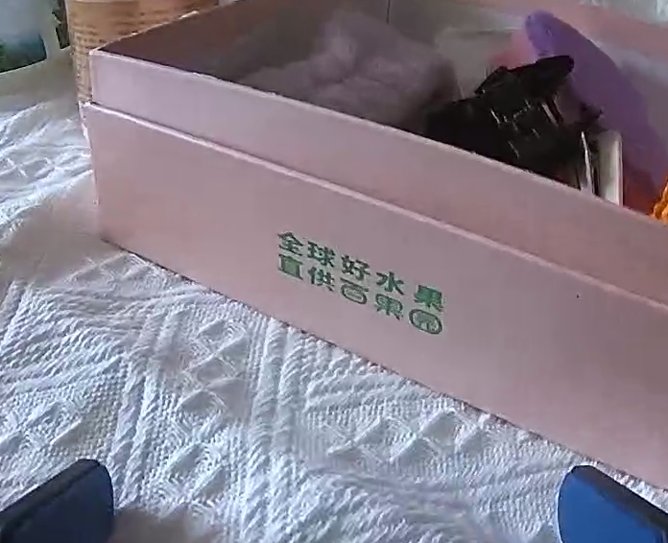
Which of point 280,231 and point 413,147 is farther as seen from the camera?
point 280,231

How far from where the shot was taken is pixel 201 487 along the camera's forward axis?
0.16 metres

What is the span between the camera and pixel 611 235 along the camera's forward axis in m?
0.14

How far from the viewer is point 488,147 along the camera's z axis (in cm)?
22.3

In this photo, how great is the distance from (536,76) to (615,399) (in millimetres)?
116

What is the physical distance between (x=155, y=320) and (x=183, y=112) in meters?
0.06

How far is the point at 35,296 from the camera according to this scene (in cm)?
20.8

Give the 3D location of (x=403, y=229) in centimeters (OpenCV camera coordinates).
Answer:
(1.6, -1.0, 16.8)

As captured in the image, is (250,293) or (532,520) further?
(250,293)

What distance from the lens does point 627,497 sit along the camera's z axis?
0.11 metres

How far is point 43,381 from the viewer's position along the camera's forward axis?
0.18 metres

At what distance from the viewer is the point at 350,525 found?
14.9 cm

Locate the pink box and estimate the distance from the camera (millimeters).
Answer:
(424, 270), 172 millimeters

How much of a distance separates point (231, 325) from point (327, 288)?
3.4cm

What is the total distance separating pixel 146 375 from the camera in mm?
185

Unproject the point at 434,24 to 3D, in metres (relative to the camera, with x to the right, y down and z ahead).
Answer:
(0.050, -0.124, 0.344)

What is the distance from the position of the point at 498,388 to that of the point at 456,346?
1.5cm
